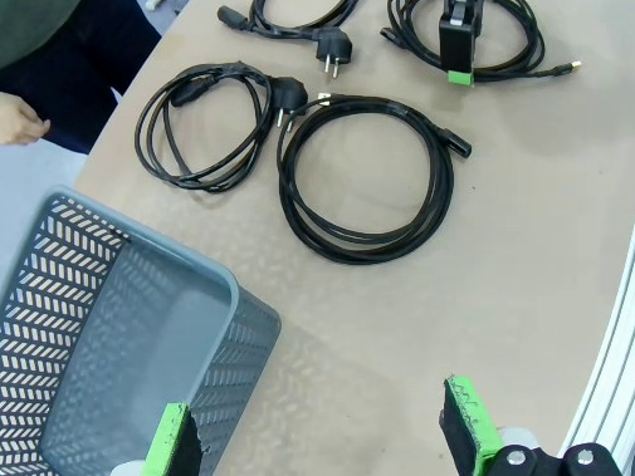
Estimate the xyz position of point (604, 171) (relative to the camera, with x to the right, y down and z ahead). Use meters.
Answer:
(0.276, -0.068, 0.376)

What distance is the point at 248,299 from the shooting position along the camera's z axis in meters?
0.32

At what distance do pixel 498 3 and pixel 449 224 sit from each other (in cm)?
28.2

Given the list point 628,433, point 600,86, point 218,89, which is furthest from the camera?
point 218,89

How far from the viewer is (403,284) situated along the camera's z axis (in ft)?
1.28

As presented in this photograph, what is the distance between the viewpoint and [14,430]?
1.248 feet

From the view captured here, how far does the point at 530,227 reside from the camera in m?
0.38

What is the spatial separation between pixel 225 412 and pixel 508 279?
265 mm

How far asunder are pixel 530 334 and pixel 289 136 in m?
0.30

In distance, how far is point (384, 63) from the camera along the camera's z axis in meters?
0.46

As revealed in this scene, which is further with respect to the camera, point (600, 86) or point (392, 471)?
point (600, 86)

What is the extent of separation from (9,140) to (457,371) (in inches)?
29.85

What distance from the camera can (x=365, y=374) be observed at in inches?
14.77

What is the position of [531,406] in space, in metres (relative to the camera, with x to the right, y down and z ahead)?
(0.181, 0.140, 0.336)

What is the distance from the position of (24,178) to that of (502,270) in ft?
6.37

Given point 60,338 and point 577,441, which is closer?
point 577,441

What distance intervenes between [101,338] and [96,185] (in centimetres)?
18.6

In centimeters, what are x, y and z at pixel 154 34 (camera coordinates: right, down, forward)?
(-38.5, -48.7, 95.9)

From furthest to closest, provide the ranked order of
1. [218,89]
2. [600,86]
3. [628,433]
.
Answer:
[218,89], [600,86], [628,433]

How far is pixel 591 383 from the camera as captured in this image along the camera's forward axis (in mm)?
336

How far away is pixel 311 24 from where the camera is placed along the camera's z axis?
1.589 ft

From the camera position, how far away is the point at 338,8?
1.584 feet

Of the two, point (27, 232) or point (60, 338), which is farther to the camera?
point (60, 338)
